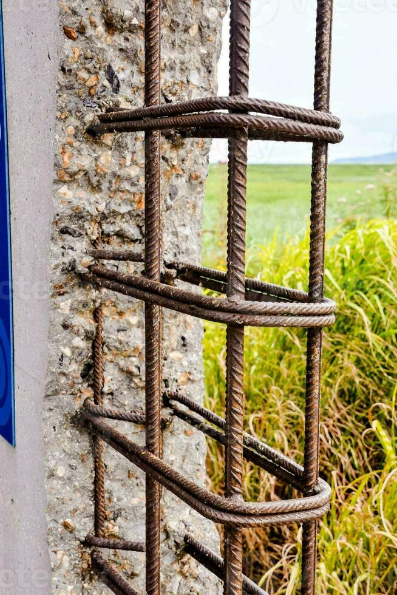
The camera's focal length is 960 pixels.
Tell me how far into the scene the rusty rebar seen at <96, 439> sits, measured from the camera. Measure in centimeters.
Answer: 121
